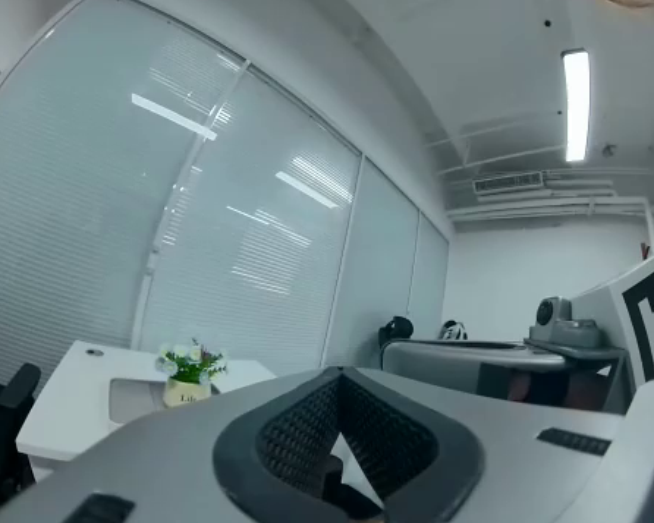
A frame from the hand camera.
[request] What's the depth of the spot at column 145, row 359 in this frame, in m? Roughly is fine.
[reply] 0.67 m.
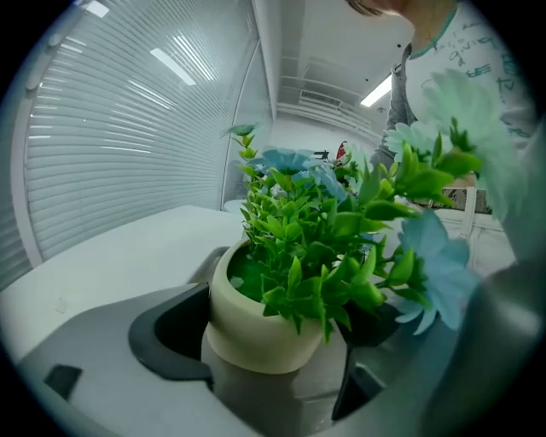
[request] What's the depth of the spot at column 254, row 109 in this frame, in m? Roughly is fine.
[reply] 1.25 m.
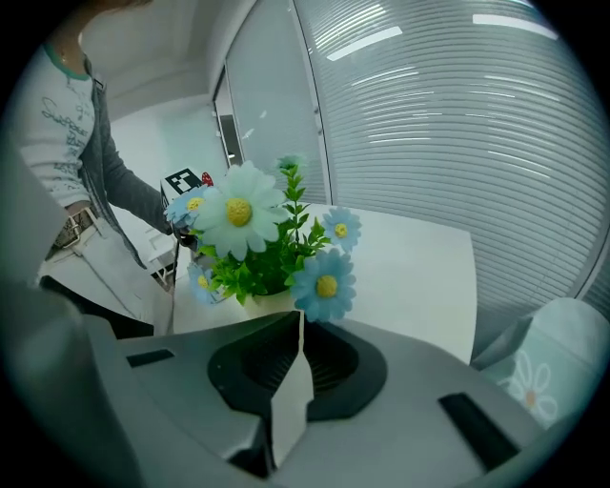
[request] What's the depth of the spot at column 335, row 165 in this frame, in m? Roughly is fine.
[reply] 0.62 m.
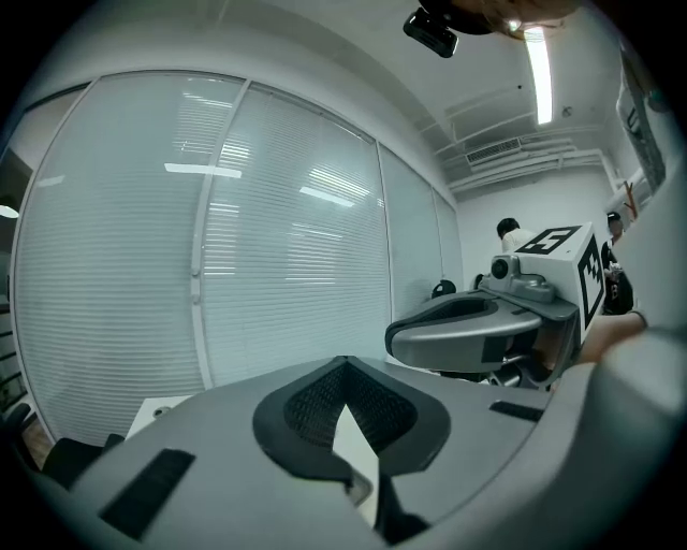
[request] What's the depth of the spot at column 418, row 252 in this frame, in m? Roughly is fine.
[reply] 1.43 m.
